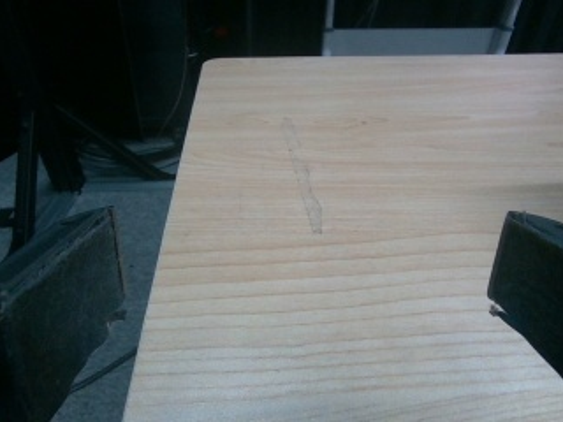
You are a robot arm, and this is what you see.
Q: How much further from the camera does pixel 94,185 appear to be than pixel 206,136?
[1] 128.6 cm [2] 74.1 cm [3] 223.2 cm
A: 2
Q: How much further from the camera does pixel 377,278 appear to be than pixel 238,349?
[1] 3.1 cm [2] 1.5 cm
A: 1
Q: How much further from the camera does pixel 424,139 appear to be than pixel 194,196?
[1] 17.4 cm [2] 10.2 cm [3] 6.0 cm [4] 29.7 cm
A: 3
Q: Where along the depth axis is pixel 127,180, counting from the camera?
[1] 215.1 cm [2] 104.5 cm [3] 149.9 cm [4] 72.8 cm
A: 2
